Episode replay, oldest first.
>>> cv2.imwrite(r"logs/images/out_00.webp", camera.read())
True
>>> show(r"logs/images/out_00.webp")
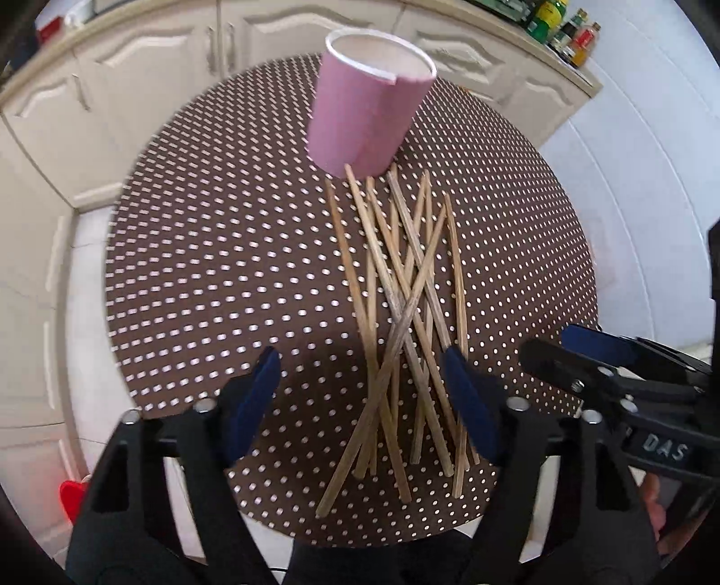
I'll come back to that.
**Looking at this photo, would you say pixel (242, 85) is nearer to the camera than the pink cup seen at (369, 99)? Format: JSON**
{"result": false}

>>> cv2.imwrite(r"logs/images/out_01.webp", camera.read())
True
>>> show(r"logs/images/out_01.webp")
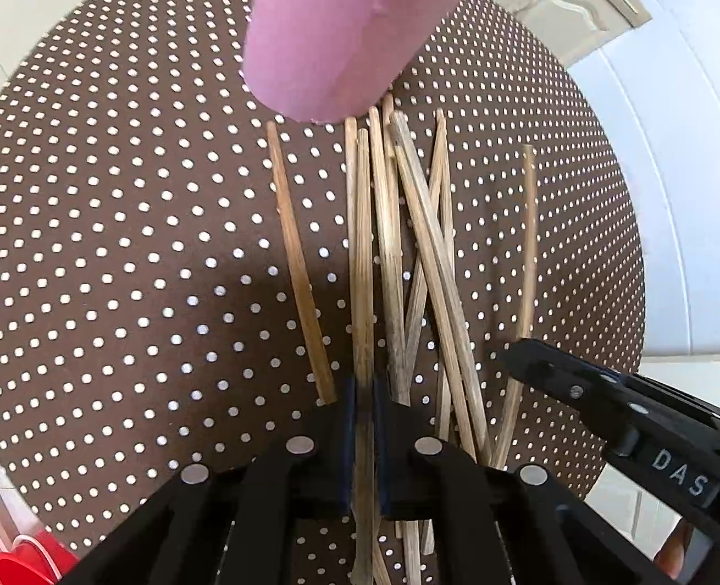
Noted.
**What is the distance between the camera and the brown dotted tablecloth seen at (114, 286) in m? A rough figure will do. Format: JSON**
{"result_m": 0.13}

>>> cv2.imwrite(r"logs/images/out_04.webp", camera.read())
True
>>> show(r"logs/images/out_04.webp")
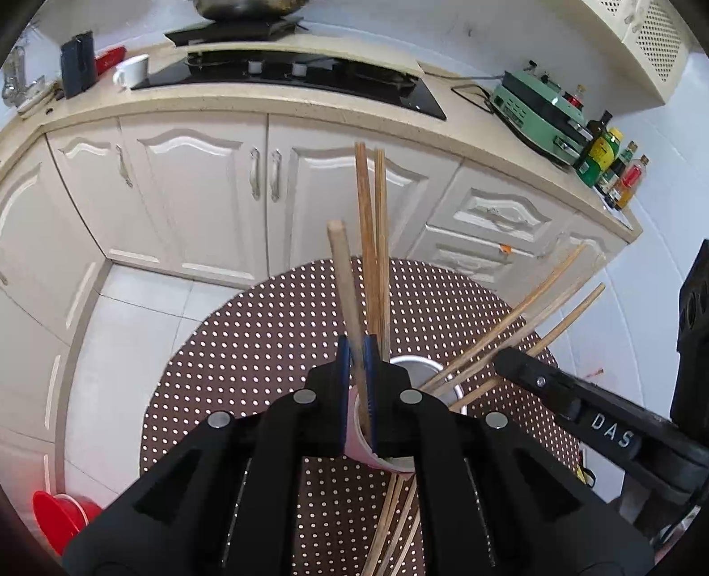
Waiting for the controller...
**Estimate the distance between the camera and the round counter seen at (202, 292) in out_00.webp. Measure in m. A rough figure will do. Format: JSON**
{"result_m": 0.20}

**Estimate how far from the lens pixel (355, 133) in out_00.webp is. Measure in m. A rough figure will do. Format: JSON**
{"result_m": 0.21}

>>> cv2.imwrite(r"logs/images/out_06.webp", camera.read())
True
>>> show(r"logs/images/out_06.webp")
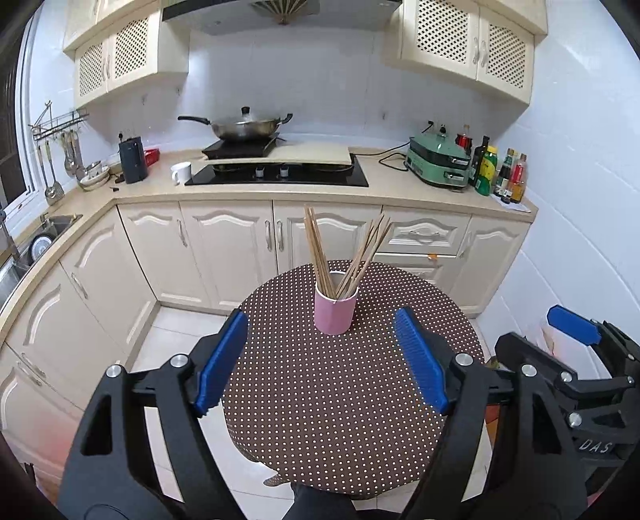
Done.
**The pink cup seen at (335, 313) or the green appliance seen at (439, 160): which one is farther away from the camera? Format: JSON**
{"result": "green appliance"}

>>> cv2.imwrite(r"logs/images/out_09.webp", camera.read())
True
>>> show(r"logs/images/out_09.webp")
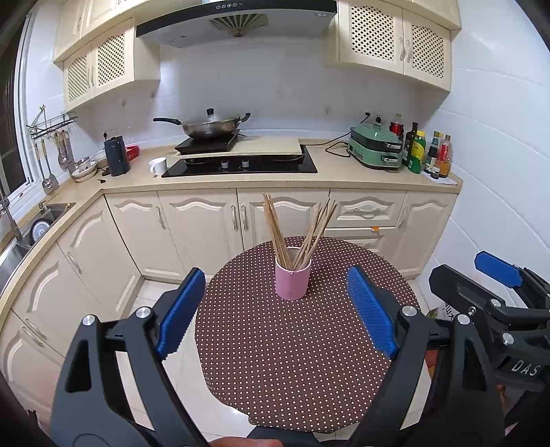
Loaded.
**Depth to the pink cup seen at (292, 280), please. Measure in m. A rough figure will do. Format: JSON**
{"result_m": 0.44}

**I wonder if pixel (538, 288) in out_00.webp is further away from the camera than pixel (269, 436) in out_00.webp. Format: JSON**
{"result": true}

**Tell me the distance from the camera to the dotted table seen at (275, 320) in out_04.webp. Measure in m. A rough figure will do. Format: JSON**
{"result_m": 0.28}

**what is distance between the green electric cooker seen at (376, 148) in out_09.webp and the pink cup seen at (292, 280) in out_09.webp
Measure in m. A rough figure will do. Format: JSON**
{"result_m": 0.80}

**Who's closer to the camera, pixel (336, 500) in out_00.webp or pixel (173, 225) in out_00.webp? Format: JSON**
{"result": "pixel (336, 500) in out_00.webp"}

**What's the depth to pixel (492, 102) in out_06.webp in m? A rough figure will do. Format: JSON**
{"result_m": 1.01}

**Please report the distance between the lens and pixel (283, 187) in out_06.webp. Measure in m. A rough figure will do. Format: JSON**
{"result_m": 0.86}

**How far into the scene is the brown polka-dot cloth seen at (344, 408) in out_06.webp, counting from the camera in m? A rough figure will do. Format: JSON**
{"result_m": 0.35}

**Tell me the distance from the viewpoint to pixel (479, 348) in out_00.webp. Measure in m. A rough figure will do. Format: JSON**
{"result_m": 0.24}

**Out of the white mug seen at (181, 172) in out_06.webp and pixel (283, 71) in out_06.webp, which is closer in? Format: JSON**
{"result": "white mug seen at (181, 172) in out_06.webp"}

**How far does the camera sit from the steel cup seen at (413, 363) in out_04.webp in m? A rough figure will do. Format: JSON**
{"result_m": 0.18}

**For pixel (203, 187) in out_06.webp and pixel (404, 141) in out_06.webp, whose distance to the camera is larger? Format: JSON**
{"result": "pixel (404, 141) in out_06.webp"}

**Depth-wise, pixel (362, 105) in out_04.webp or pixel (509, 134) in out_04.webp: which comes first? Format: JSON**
{"result": "pixel (362, 105) in out_04.webp"}

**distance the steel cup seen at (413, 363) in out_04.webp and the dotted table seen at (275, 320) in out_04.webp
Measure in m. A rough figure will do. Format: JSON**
{"result_m": 0.16}

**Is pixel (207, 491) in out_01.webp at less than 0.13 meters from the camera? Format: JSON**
{"result": true}

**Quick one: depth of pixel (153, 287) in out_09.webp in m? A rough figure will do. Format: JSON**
{"result_m": 1.25}

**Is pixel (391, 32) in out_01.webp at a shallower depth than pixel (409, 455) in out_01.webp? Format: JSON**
{"result": false}

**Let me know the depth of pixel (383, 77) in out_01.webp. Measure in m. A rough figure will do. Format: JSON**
{"result_m": 0.14}

